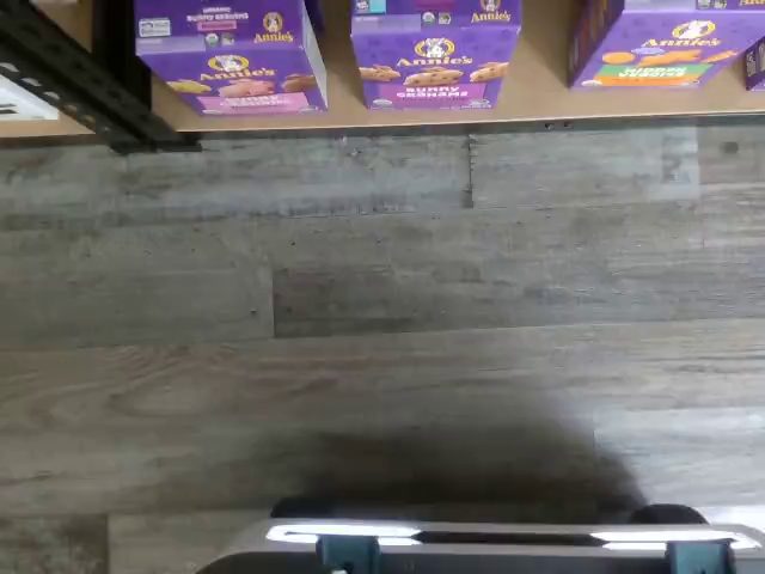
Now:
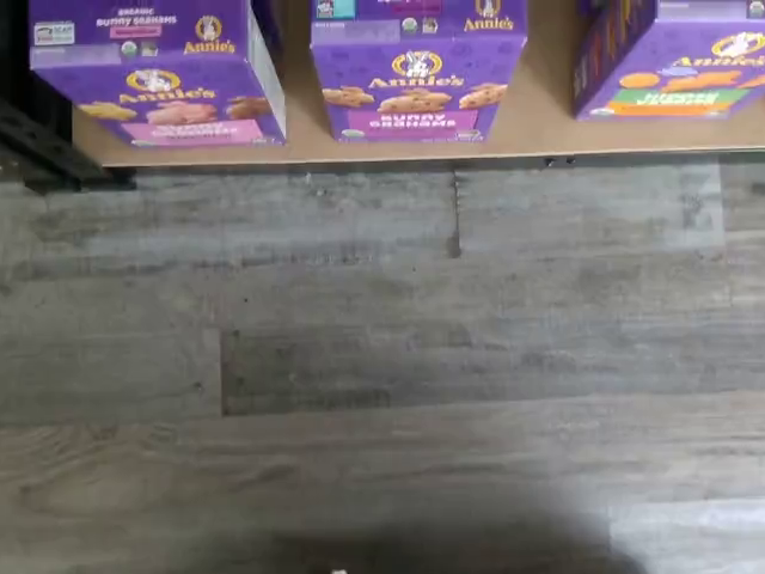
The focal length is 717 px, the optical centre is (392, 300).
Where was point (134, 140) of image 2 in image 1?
[205, 110]
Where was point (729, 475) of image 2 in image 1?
[697, 389]
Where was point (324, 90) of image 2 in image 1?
[361, 68]
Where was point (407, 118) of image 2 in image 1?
[427, 90]
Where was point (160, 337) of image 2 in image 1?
[223, 274]
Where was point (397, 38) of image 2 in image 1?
[418, 28]
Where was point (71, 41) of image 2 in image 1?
[167, 33]
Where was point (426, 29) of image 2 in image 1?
[441, 21]
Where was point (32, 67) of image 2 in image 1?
[138, 53]
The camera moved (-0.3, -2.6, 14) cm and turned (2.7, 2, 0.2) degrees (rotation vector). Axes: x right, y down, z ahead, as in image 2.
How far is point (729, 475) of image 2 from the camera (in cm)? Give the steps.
In image 1: (697, 389)
Lens distortion: small
Without the rotation = (697, 389) rotated by (-2.7, -2, -0.2) degrees = (670, 421)
Parallax in x = 670 - 729 = -59 px
Pixels from centre = 670 - 392 = 278 px
Depth = (focal length × move right - pixels from centre × move ahead) / parallax = (717 × (-0.3) - 278 × 14) / (-59) = (-215.1 - 3892) / (-59) = -4107.1 / (-59) = 69.6 cm
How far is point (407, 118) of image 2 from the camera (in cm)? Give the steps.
In image 1: (427, 90)
Lens distortion: small
Without the rotation = (427, 90) rotated by (-2.7, -2, -0.2) degrees = (401, 126)
Parallax in y = 126 - 118 = 8 px, too small to triangulate
Depth ≈ 59.1 cm
